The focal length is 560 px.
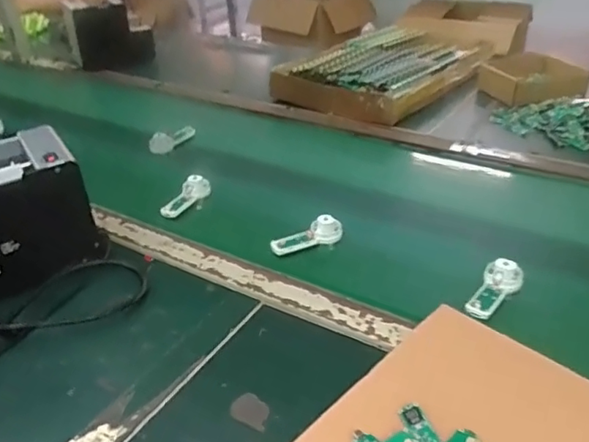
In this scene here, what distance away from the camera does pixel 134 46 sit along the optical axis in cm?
135.0

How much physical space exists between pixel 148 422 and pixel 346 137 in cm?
64.2

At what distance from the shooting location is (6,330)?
1.899 ft

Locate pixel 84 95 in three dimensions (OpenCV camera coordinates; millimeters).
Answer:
(-506, -302, 1349)

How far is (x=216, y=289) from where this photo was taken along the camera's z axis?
0.64 meters

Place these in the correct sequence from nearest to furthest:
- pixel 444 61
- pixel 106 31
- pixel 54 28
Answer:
pixel 444 61 < pixel 106 31 < pixel 54 28

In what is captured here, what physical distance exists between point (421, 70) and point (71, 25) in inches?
32.37

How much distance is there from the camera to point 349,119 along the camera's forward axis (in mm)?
1014

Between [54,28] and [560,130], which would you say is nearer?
[560,130]

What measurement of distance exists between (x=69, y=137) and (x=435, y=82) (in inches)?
33.16

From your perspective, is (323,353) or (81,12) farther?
(81,12)

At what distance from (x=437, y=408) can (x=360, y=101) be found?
0.64 m

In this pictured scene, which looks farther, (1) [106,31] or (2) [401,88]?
(1) [106,31]

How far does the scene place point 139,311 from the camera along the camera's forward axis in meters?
0.62

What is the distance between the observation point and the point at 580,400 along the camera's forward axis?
1.541 feet

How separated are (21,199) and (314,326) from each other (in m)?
0.35

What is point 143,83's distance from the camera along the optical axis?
1.20m

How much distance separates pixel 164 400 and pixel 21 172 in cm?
30.0

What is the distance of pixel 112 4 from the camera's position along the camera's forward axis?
1.31 metres

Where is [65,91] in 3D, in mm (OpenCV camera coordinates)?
(-557, -314, 1362)

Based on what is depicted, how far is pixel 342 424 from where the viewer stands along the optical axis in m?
0.48

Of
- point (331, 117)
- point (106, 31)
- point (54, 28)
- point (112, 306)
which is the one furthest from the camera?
point (54, 28)

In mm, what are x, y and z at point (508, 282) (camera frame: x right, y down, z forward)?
(237, 68, 622)
